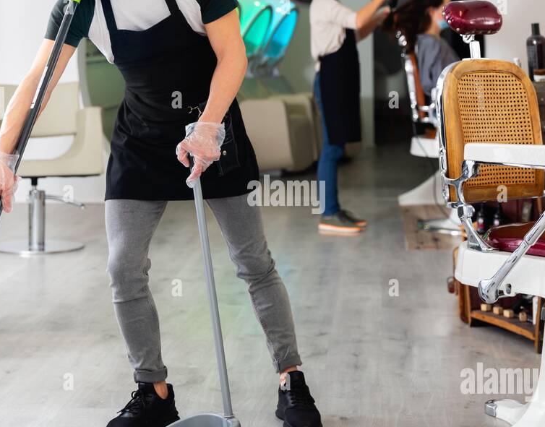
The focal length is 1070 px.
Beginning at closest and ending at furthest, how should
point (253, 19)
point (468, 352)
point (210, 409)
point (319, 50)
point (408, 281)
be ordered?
point (210, 409)
point (468, 352)
point (408, 281)
point (319, 50)
point (253, 19)

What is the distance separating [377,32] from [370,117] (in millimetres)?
881

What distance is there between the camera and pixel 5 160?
2449mm

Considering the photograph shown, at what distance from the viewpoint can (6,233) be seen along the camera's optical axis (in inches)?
247

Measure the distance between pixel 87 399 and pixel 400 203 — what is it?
4673mm

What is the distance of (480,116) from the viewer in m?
2.94

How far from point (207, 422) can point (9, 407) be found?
2.25ft

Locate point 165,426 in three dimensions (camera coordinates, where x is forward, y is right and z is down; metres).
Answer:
(2.74, -0.28, 0.55)

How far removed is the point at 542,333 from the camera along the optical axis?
11.7ft

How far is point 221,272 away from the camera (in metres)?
5.10

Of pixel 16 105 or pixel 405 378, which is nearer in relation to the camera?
pixel 16 105

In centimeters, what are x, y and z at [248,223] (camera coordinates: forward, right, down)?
(269, -6, 3)

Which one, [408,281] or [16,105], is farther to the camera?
[408,281]

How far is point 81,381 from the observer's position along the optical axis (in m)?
3.29

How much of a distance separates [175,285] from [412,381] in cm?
173

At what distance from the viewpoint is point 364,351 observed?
3619 millimetres

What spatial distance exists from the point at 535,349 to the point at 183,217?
12.6ft

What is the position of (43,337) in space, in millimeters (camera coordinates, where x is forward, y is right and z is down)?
(3835, -818, 442)

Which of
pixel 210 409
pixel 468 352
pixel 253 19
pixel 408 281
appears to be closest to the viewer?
pixel 210 409

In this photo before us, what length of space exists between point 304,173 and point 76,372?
6508 mm

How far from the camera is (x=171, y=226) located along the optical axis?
6.67 m

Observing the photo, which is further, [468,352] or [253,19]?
[253,19]

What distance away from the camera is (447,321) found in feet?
13.2
